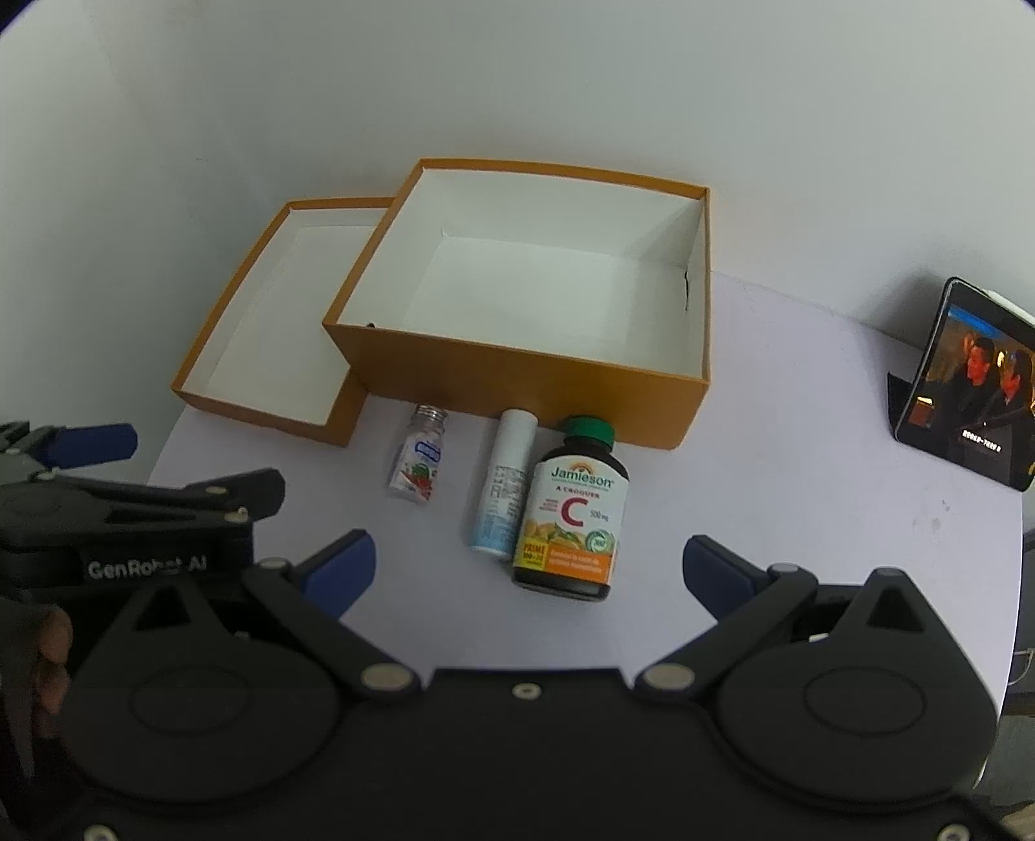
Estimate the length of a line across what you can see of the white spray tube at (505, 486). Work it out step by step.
Real size ≈ 12.4 cm
Edges: (491, 555), (522, 410)
Size in pixels = sqrt((522 - 491)^2 + (555 - 410)^2) = 148 px
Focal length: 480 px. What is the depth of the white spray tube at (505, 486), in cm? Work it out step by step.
Distance from the camera = focal length * real size / size in pixels = 480 * 12.4 / 148 = 40.2 cm
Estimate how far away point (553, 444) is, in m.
0.423
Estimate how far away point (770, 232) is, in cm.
42.6
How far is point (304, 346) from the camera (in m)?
0.493
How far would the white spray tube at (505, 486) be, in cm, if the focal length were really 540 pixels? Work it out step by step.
Distance from the camera = focal length * real size / size in pixels = 540 * 12.4 / 148 = 45.2 cm
